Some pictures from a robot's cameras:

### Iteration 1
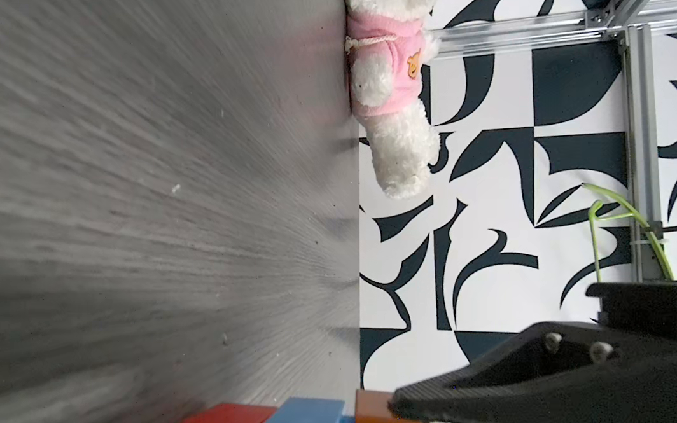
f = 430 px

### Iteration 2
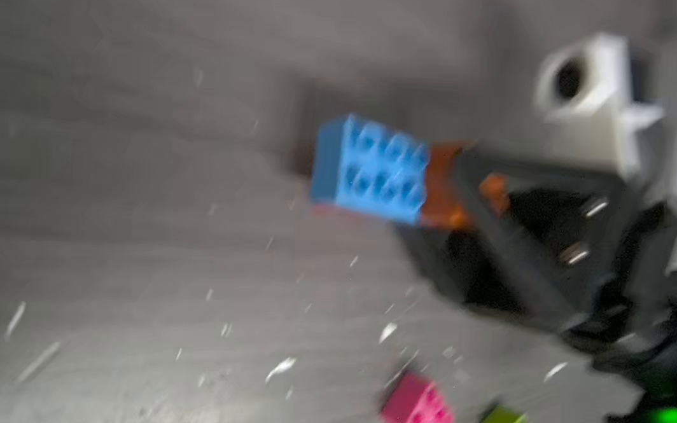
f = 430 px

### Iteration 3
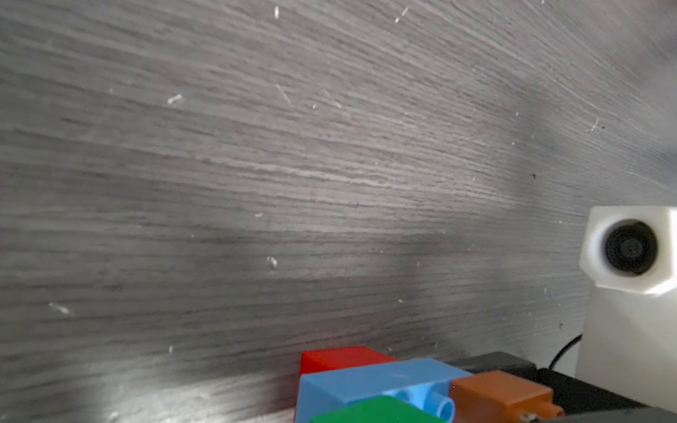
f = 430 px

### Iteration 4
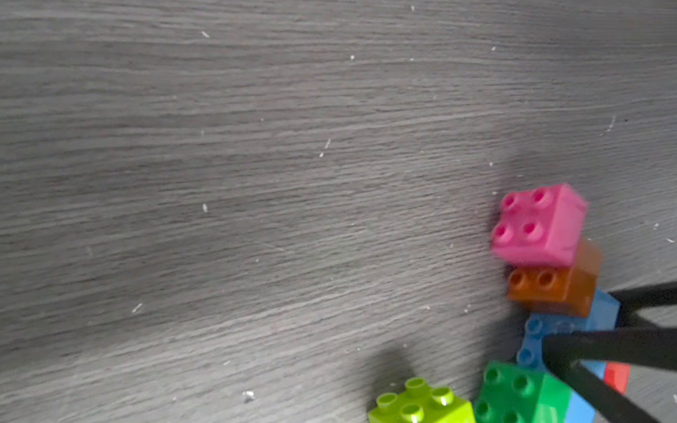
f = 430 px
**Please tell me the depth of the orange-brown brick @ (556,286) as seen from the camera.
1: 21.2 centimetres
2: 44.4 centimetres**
1

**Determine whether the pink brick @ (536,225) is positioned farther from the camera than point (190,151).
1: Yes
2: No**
1

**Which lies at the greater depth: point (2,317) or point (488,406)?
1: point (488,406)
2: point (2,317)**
1

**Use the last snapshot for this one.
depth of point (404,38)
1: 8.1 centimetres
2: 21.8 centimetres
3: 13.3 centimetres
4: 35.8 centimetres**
2

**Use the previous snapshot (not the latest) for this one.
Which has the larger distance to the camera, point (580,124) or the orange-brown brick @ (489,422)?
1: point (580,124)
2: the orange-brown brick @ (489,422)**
1

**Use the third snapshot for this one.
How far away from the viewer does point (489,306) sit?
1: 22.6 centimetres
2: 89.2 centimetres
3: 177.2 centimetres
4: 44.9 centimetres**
1

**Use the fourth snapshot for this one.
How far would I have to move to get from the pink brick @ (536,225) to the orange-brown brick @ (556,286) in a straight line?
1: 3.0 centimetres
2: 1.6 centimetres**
1

